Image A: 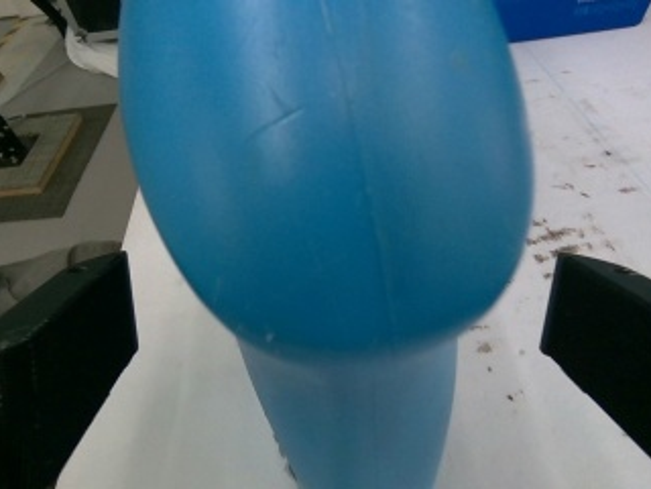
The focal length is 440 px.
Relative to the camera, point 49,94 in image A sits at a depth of 174.3 centimetres.
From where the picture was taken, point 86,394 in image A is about 7.2 centimetres away.
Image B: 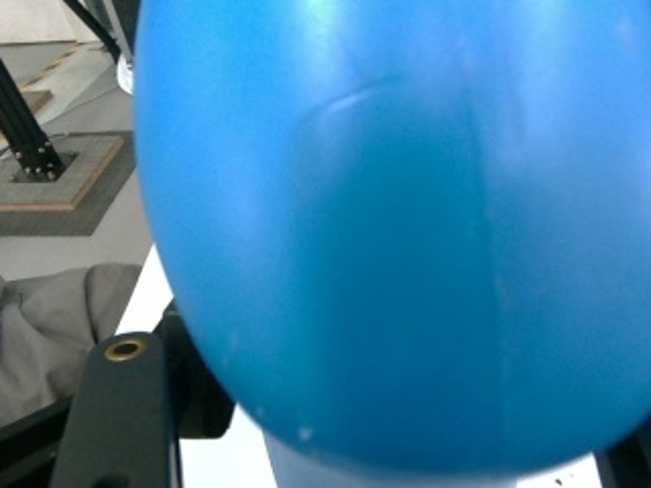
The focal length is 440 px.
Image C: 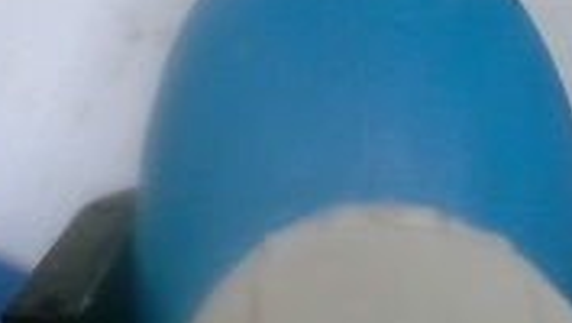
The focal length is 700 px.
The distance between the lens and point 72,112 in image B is 188.8 centimetres.
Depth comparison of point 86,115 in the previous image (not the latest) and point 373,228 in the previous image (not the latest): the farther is point 86,115 in the previous image (not the latest).
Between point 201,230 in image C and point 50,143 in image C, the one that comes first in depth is point 201,230 in image C.
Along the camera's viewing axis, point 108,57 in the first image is 182.3 centimetres out.
